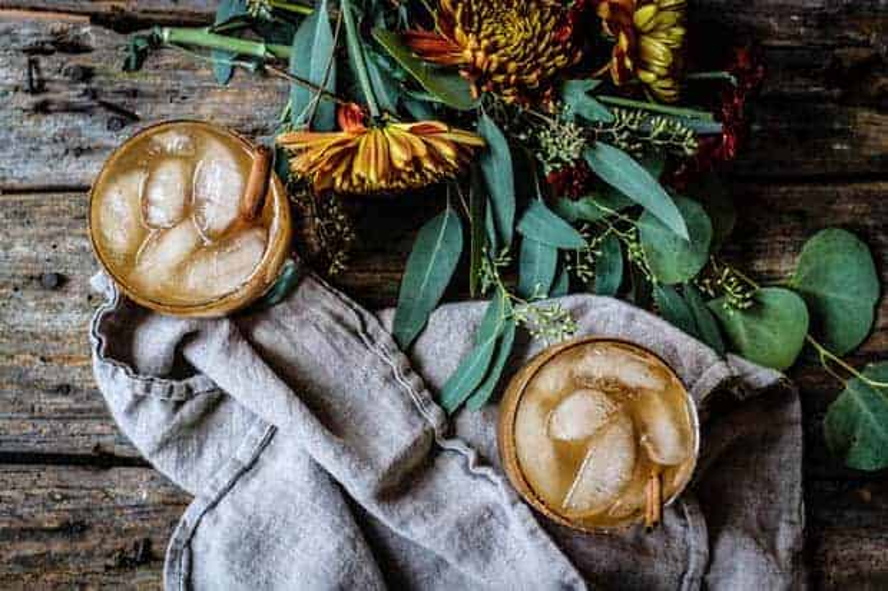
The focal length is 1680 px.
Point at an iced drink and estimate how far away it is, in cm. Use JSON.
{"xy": [600, 434], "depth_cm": 74.7}
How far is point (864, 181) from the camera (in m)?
0.853
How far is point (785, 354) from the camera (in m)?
0.819
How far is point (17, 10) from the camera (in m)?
0.828
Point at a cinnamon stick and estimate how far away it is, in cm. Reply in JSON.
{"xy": [257, 185], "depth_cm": 73.0}
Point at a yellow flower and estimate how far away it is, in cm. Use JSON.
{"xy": [378, 155], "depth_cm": 71.0}
